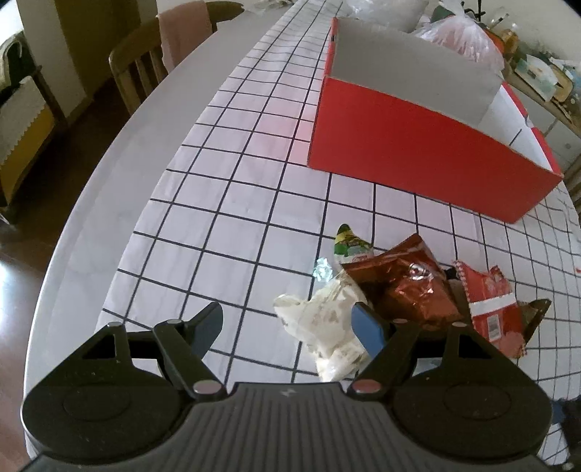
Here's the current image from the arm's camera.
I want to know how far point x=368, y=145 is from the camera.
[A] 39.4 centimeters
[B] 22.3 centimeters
B
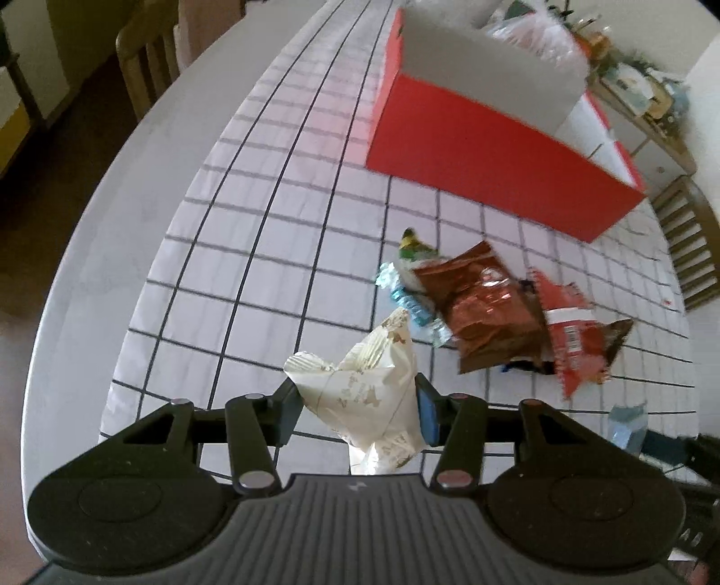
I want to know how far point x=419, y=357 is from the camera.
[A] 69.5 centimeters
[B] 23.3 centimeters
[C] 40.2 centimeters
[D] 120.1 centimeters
B
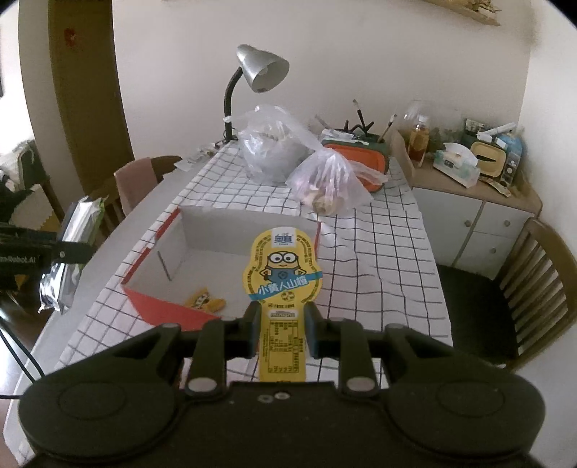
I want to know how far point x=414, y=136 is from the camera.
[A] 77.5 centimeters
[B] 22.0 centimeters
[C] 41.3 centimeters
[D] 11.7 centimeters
A
